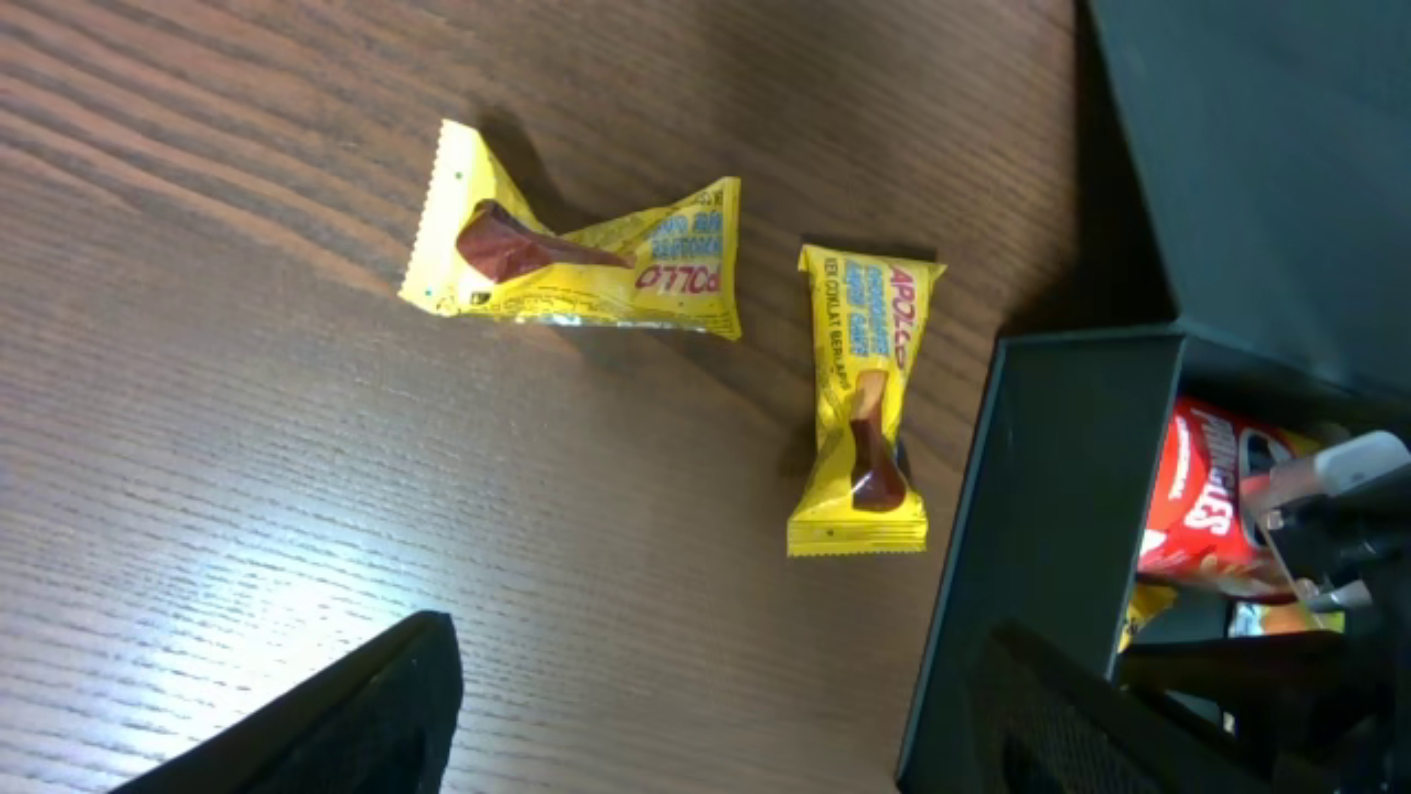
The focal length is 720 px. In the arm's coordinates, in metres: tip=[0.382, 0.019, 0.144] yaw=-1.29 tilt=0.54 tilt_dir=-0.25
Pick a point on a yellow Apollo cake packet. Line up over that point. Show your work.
Yellow Apollo cake packet: at (633, 272)
Spot straight below the gripper: (575, 497)
Gap right in the image ≈ 0.012 m
Gap up in the image ≈ 0.070 m
Image right, in the arm's axes = (cos(yaw), sin(yaw)) = (cos(-1.29), sin(-1.29)) = (0.277, -0.961)
Image up, in the arm's axes = (-sin(yaw), cos(yaw)) = (0.961, 0.277)
Move = gap right * image right + gap up * image up = 0.012 * (0.277, -0.961) + 0.070 * (0.961, 0.277) = (0.071, 0.008) m
Target = tip + move = (0.382, 0.019) + (0.071, 0.008) = (0.453, 0.027) m
Length of the move = sqrt(0.071^2 + 0.008^2) = 0.071 m
Lined up already (within 0.02 m)? 0.071 >= 0.02, so no
